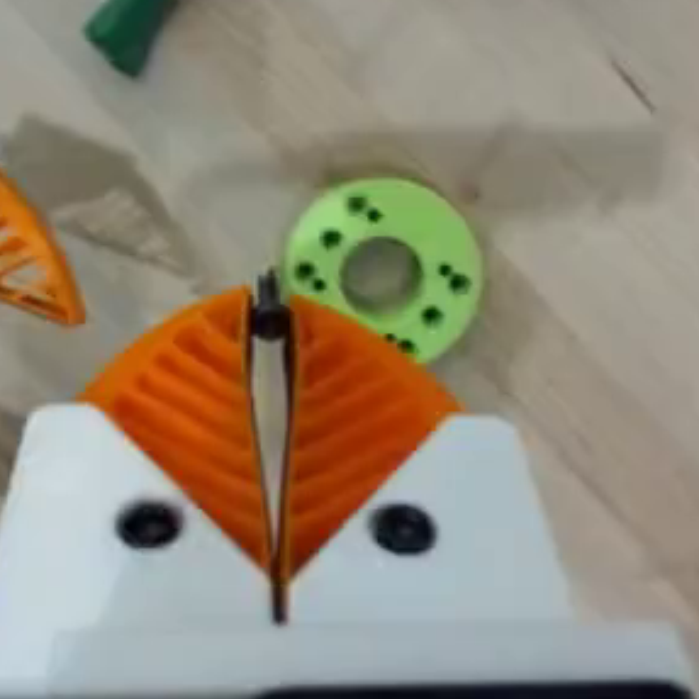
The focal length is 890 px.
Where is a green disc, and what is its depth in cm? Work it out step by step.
Location: (383, 230)
Opposite edges: (304, 213), (475, 302)
Span in pixels = √((475 - 304)² + (302 - 213)²) = 193 px
True span ≈ 8.7 cm
Distance from the camera = focal length × true span / span in pixels = 890 × 8.7 / 193 = 40.1 cm
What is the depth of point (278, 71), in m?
0.41
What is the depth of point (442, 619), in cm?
11.6
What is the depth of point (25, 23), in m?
0.42
